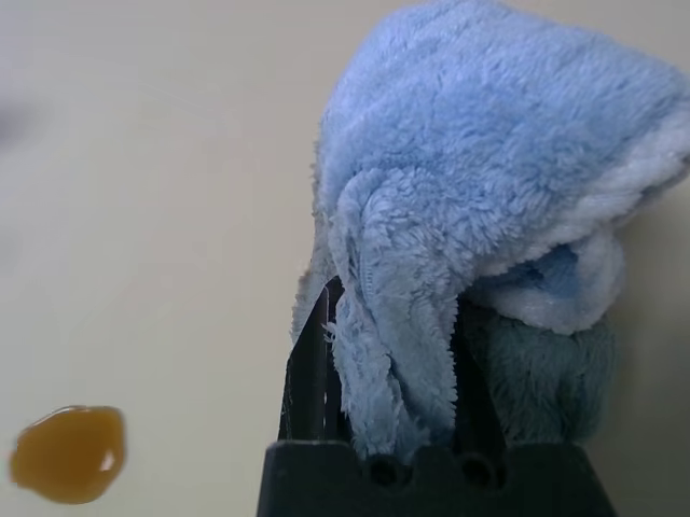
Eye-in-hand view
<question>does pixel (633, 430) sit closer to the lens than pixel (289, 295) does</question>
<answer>yep</answer>
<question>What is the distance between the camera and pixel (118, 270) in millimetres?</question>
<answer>The depth of pixel (118, 270) is 174mm.</answer>
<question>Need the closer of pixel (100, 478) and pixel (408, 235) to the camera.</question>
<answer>Comparing pixel (100, 478) with pixel (408, 235), the nearer to the camera is pixel (408, 235).</answer>
